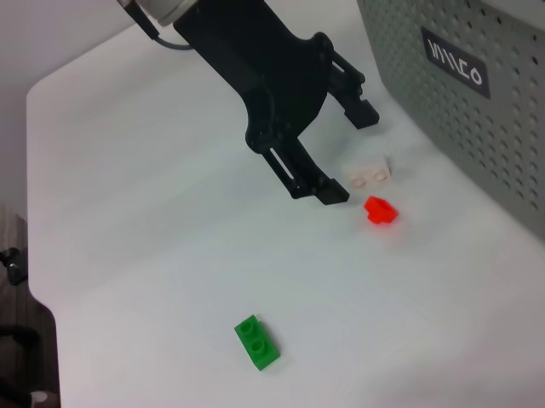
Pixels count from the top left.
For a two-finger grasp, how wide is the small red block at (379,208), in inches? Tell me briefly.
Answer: The span of the small red block at (379,208) from edge to edge is 0.8 in.
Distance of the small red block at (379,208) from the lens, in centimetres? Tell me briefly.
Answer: Measured from the camera, the small red block at (379,208) is 34.3 cm away.
